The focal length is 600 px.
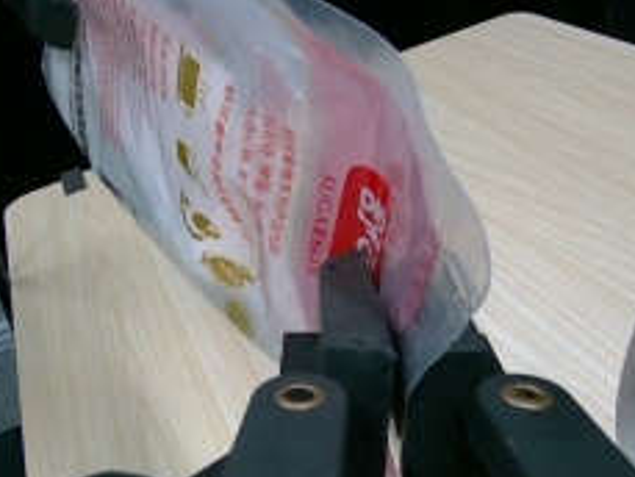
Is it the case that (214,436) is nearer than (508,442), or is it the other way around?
(508,442)

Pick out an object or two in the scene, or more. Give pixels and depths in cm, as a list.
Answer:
- bag [264,165]: 13.4 cm

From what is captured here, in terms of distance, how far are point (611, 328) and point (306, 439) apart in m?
0.305

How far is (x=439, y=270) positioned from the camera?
0.283 ft

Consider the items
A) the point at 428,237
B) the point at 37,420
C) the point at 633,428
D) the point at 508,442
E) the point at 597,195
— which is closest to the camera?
the point at 508,442

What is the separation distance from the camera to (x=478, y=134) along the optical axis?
19.74 inches

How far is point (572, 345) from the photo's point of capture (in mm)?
317

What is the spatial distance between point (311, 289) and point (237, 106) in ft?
0.146

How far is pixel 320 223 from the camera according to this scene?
0.418ft

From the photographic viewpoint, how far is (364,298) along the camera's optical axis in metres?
0.093

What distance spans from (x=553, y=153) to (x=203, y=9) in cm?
38.6

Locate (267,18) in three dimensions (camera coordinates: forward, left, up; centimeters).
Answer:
(11.6, 0.9, 4.2)

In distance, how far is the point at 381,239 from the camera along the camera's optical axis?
0.108 metres

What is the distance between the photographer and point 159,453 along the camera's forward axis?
0.311 meters

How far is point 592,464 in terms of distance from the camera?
0.193ft

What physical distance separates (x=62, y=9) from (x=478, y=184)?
32.8 cm

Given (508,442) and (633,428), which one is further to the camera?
(633,428)

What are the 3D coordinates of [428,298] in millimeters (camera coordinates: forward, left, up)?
(87, -16, -9)
